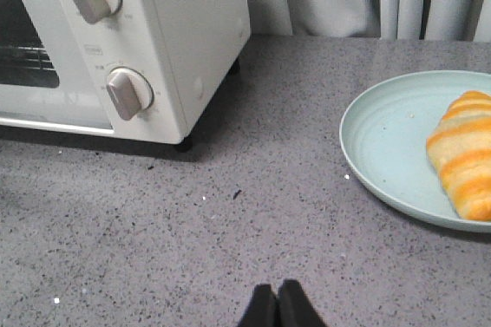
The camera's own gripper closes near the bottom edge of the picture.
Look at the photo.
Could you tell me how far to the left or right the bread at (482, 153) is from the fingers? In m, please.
0.147 meters to the right.

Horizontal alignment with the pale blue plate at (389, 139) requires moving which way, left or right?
Right.

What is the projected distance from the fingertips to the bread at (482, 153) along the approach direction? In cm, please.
Approximately 19.6 centimeters.

